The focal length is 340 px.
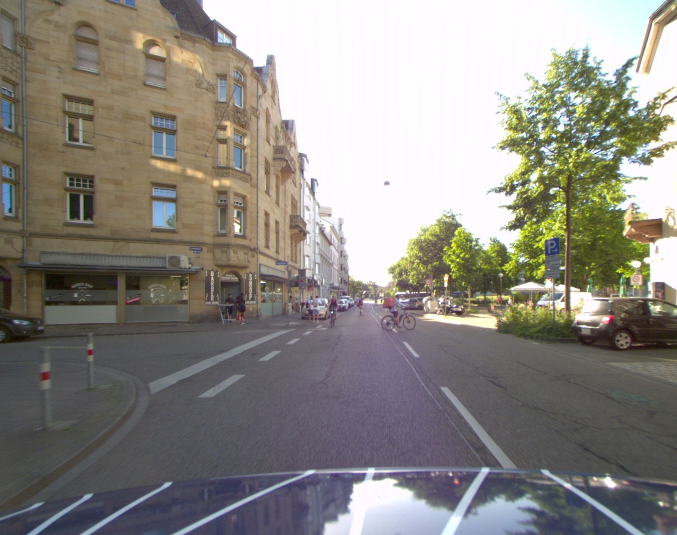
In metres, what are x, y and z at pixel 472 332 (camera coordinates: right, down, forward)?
(6.61, 3.18, 15.78)

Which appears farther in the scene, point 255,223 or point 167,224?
point 255,223

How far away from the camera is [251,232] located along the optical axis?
22.6m

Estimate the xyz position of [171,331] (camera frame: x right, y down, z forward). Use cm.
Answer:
(-821, 324, 1759)

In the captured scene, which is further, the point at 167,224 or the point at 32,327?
the point at 167,224

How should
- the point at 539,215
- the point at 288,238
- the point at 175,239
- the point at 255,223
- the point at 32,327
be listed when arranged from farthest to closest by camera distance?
the point at 288,238 > the point at 255,223 > the point at 175,239 > the point at 32,327 > the point at 539,215

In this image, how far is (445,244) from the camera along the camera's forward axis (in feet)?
111

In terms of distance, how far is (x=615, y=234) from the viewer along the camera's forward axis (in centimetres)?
2735

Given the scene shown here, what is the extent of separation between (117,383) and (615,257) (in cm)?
3730

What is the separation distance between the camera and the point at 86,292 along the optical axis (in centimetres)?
1826

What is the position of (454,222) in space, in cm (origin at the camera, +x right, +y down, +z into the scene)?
(1233, -464, 3491)

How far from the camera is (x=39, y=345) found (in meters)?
13.5

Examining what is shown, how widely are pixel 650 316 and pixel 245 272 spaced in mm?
19874

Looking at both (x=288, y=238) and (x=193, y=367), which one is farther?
(x=288, y=238)

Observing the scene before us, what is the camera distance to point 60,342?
47.1 feet

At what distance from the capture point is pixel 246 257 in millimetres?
21369

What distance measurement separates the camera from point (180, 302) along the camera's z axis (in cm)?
2346

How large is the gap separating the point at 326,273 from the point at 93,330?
1652 inches

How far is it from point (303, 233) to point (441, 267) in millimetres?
14477

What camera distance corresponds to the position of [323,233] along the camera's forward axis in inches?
2116

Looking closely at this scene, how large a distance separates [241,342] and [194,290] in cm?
824

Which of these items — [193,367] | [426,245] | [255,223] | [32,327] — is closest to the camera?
[193,367]

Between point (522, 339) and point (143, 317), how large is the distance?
60.9ft
